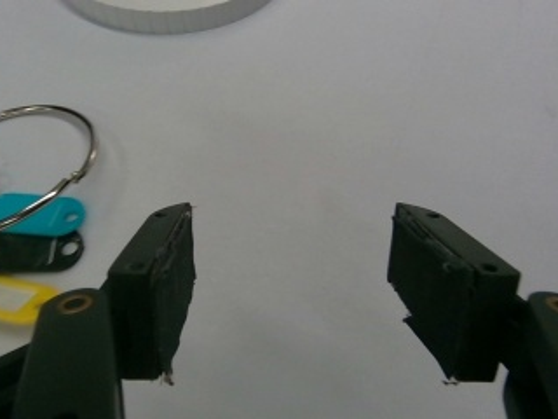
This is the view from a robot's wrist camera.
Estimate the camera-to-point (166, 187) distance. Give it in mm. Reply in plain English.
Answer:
I'd estimate 187 mm.
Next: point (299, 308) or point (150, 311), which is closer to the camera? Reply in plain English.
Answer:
Going with point (150, 311).
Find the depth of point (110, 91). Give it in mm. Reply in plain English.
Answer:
Estimated at 210 mm.
